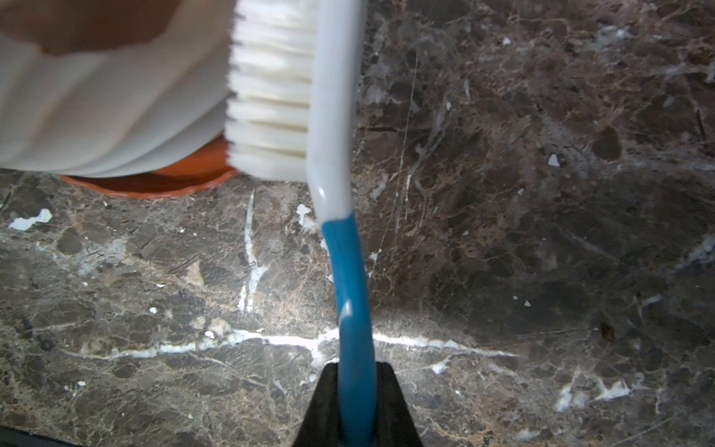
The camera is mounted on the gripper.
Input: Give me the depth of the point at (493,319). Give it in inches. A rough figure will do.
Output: Approximately 6 in
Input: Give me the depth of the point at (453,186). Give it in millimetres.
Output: Approximately 147 mm
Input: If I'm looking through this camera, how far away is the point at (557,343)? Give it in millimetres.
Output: Approximately 150 mm
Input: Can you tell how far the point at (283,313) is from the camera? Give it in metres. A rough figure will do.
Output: Approximately 0.16 m
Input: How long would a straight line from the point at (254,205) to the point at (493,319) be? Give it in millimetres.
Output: Approximately 158 mm
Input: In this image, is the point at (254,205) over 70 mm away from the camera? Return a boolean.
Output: True
